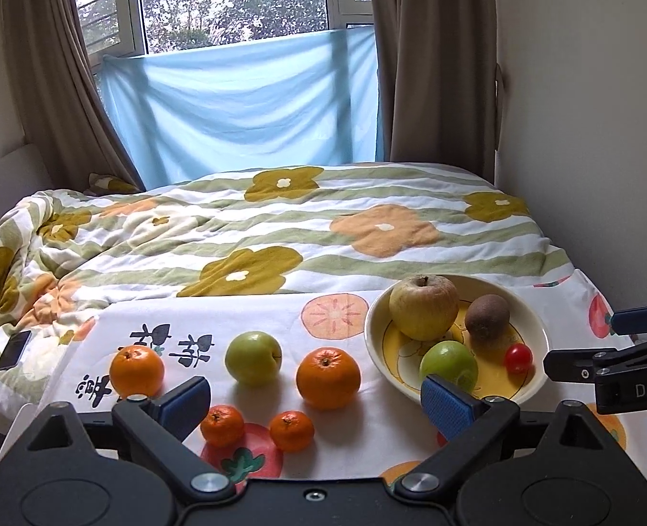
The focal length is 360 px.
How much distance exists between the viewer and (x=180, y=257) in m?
0.918

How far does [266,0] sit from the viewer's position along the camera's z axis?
1255 millimetres

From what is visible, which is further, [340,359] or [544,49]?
[544,49]

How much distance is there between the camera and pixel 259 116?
4.974ft

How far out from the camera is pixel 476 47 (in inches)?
46.82

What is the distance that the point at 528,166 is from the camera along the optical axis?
3.792 feet

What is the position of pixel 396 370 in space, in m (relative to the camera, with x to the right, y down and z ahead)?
(0.072, 0.103, 0.330)

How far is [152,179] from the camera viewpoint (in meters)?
1.624

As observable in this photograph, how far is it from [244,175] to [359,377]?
1167 millimetres

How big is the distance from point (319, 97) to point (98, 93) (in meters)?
1.040

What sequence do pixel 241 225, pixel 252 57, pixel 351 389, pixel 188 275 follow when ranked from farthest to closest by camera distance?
1. pixel 252 57
2. pixel 241 225
3. pixel 188 275
4. pixel 351 389

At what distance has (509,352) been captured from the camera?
31.1 cm

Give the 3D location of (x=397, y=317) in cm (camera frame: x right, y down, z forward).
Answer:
(7.4, 5.4, 34.8)

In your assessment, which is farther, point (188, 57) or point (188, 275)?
point (188, 57)

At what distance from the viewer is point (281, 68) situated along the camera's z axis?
1411 mm

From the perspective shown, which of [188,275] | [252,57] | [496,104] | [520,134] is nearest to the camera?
[188,275]

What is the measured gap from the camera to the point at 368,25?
1325 mm

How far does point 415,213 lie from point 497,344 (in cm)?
71.3

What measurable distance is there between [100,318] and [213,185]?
0.934 meters

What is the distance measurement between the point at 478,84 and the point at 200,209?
121.9 centimetres

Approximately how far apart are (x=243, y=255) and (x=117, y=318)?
465 millimetres

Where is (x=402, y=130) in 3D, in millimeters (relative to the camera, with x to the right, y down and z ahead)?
(336, -569, 1420)

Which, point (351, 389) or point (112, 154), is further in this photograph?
point (112, 154)
